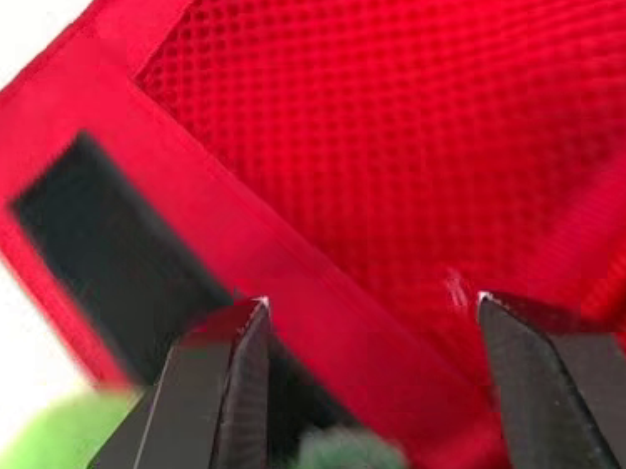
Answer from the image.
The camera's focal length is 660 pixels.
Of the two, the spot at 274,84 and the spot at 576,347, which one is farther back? the spot at 274,84
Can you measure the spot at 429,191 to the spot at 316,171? 2.8 cm
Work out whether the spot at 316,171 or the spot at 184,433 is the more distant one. the spot at 316,171
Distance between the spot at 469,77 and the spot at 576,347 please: 8.5 cm
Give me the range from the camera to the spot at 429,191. 13.9 cm
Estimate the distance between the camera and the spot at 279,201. 15.4 cm
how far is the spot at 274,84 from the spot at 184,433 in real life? 12.0 cm
